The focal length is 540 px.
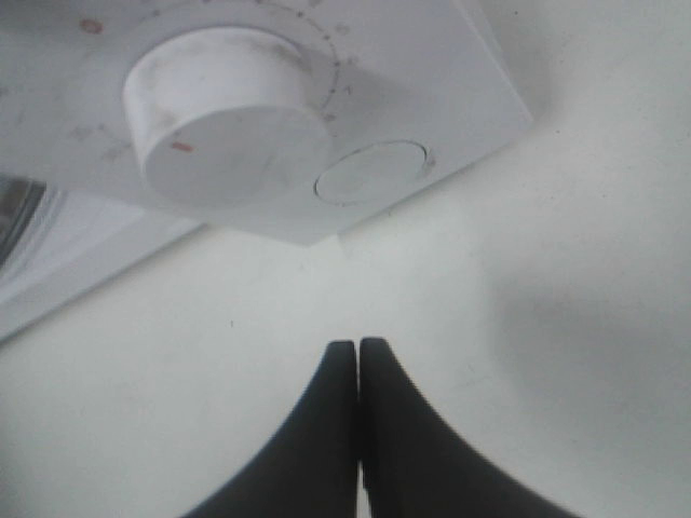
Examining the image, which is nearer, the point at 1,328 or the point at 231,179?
the point at 231,179

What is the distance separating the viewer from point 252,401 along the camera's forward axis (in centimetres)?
21.5

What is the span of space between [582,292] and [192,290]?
0.16m

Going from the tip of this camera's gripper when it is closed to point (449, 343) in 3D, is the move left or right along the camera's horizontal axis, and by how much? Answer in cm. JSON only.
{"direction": "right", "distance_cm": 3.5}

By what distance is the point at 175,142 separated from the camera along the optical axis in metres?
0.09

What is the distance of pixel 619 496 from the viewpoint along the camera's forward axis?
0.496ft

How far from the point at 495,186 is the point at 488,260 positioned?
0.084 feet

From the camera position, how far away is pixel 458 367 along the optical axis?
0.18 meters

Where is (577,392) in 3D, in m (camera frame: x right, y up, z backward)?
(0.068, -0.045, -0.161)

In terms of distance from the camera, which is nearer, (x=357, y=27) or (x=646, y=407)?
(x=357, y=27)

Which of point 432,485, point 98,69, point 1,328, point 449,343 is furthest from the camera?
point 1,328

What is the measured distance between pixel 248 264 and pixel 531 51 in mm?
136

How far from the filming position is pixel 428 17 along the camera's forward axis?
0.10 m

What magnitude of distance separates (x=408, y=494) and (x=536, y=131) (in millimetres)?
145

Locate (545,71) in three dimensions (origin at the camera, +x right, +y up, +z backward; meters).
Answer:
(0.067, 0.057, -0.183)

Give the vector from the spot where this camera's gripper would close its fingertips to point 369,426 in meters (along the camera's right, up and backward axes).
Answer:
(0.004, -0.001, 0.027)

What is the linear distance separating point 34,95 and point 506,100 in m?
0.11

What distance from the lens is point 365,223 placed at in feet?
0.68

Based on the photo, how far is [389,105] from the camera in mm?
124

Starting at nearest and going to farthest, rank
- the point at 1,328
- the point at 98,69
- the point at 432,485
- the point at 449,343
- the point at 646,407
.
the point at 432,485 < the point at 98,69 < the point at 646,407 < the point at 449,343 < the point at 1,328

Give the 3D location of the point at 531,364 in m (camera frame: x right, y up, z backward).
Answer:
(0.058, -0.039, -0.168)

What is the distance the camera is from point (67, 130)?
104mm

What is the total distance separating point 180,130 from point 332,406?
52mm

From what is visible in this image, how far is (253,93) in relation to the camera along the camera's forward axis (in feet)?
0.29

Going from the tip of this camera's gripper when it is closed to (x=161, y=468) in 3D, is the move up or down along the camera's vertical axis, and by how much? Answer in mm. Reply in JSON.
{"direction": "down", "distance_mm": 66}

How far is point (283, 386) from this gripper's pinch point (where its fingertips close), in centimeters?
9.5

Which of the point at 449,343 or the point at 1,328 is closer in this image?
the point at 449,343
